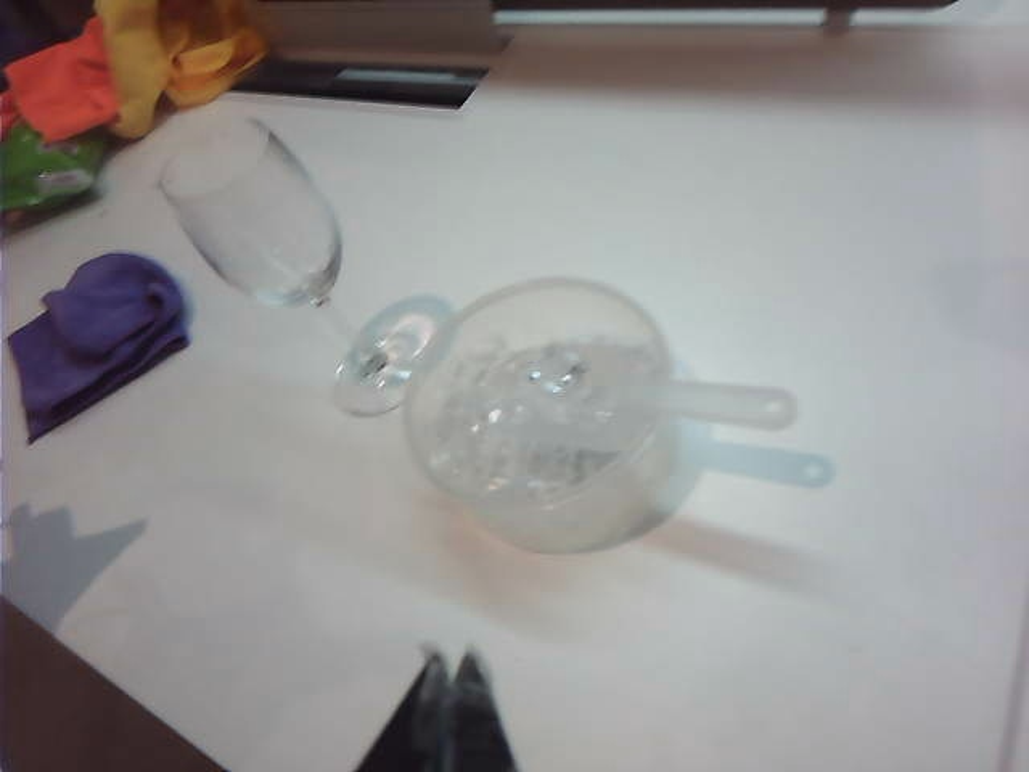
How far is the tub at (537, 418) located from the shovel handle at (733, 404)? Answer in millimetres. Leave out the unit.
112

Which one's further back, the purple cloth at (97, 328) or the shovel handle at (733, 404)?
purple cloth

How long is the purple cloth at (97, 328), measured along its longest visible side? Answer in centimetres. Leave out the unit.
16.1

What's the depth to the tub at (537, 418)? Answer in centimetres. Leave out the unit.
40.7

